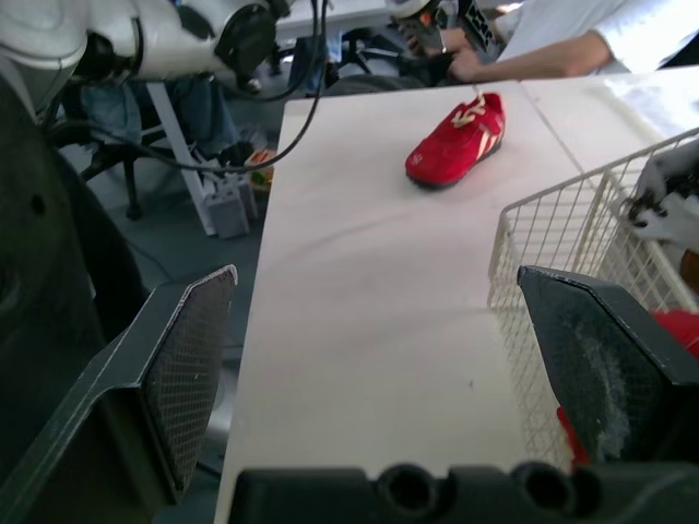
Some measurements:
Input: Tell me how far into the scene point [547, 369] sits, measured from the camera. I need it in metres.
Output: 0.090 m.
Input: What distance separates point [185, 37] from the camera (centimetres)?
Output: 35.7 cm.
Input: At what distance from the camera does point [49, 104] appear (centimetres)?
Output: 30.6 cm.
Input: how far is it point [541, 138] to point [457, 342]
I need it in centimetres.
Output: 34.5 cm.
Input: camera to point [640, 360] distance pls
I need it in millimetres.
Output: 62 mm.
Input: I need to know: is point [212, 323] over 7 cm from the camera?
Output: Yep.
